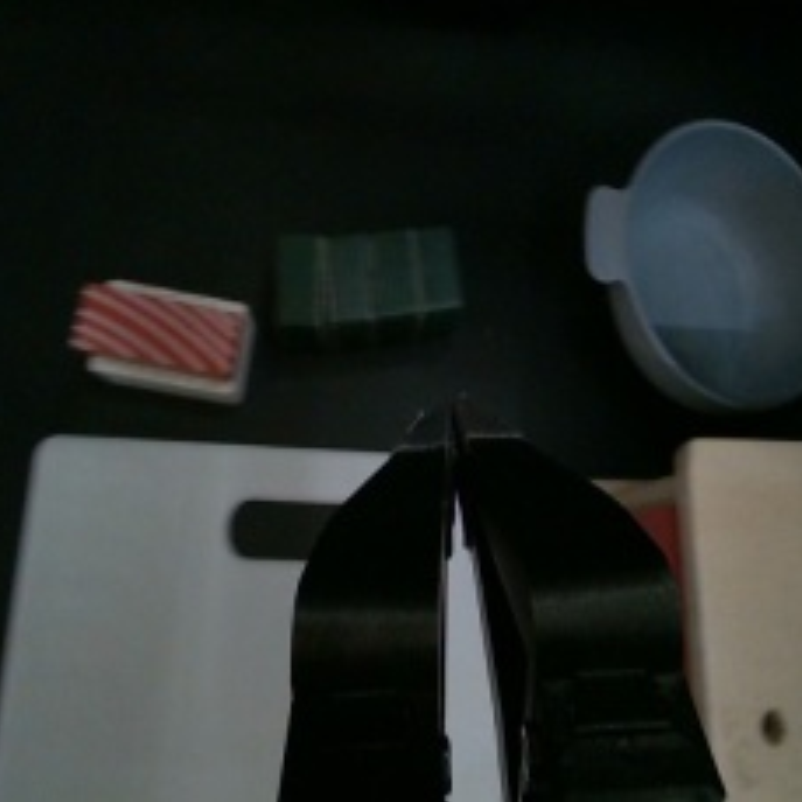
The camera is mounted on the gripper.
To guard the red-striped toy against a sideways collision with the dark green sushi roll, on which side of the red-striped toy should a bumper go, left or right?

right

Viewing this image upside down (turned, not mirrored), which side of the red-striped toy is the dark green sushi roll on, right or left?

left

